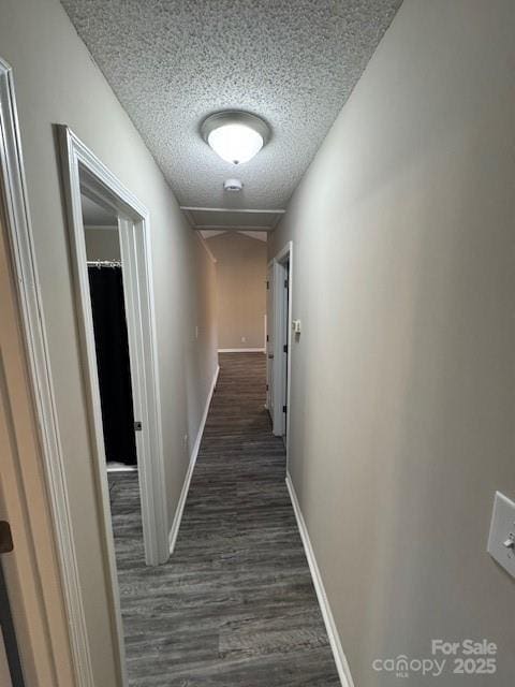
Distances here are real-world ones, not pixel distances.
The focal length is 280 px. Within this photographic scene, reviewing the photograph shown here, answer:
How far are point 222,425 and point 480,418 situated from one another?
3.37m

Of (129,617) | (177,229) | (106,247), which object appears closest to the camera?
(129,617)

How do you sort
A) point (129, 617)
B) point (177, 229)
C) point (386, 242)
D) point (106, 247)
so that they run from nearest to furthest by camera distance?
point (386, 242), point (129, 617), point (177, 229), point (106, 247)

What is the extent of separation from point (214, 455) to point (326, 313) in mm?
2170

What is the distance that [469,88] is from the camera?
0.55 meters

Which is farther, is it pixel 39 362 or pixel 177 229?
pixel 177 229

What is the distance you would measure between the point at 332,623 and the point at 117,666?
0.95 m

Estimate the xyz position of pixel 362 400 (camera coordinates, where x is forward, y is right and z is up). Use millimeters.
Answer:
(1051, 386, -212)

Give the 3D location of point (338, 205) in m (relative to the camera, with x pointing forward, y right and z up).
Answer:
(1.28, 0.36, 0.62)

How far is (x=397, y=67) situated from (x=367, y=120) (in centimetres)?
20

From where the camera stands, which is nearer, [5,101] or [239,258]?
[5,101]

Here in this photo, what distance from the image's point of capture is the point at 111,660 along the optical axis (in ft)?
3.26

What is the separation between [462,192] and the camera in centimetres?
57

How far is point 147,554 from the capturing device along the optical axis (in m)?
1.74

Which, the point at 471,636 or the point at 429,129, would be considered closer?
the point at 471,636

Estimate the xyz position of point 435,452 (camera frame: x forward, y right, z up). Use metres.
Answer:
(0.66, 0.41, -0.25)

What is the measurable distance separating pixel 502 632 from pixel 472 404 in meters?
0.39

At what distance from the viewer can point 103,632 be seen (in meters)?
0.94

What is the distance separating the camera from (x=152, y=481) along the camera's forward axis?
5.39 feet

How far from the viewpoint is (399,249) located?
2.62 ft

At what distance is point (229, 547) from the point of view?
188 cm

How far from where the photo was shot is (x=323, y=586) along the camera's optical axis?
1519mm

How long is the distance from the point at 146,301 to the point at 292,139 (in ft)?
3.64
